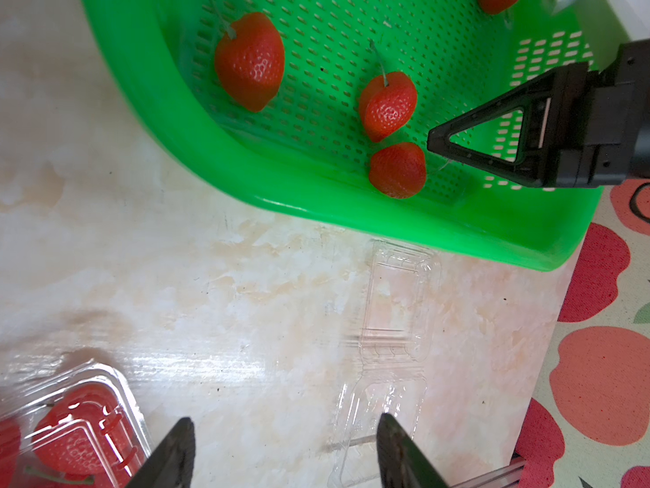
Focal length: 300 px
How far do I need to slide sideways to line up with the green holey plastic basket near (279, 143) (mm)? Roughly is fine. Around 2 mm to the left.
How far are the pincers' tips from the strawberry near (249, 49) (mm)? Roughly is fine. It's 164 mm.
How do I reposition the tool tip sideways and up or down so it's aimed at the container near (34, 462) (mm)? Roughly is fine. Needs 133 mm to the left and 74 mm down to point at the container near (34, 462).
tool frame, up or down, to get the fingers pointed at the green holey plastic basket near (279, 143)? In the end effector's frame, pointing straight at the green holey plastic basket near (279, 143) requires the gripper to move up.
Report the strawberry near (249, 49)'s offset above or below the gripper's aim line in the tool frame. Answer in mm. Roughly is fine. The up/down move of the end effector in its own frame that lines it up with the strawberry near (249, 49) is 110 mm up.
